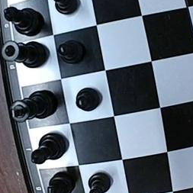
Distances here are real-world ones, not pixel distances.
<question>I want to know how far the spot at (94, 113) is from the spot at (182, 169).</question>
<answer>7.4 centimetres</answer>
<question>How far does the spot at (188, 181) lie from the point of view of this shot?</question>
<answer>17.1 centimetres</answer>
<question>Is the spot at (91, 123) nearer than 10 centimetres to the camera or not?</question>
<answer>no</answer>
